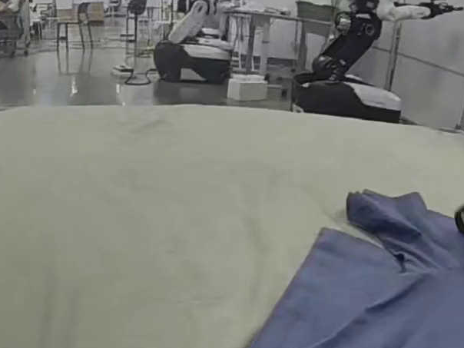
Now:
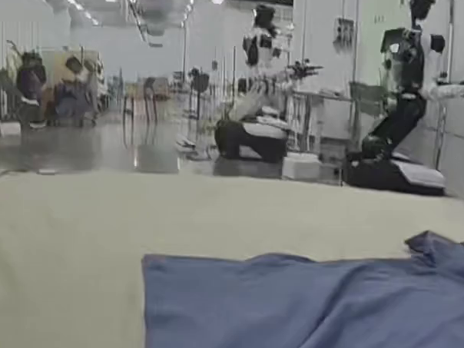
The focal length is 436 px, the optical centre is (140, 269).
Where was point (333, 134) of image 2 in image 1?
[280, 54]
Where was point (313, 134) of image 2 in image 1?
[258, 54]
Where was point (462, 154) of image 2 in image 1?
[416, 76]
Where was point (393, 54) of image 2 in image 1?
out of view
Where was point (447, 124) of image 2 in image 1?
[401, 45]
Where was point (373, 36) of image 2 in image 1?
out of view
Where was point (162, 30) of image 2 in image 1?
out of view
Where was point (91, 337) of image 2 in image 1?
out of view
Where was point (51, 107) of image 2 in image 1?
out of view
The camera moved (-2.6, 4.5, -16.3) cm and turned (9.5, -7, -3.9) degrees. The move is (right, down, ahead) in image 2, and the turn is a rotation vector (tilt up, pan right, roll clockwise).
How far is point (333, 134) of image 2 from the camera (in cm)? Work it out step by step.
Same point in image 1: (280, 54)
Lens distortion: too large to triangulate
Depth ≈ 561.4 cm
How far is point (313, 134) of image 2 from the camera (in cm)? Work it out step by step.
Same point in image 1: (258, 54)
Lens distortion: too large to triangulate
Depth ≈ 412.6 cm
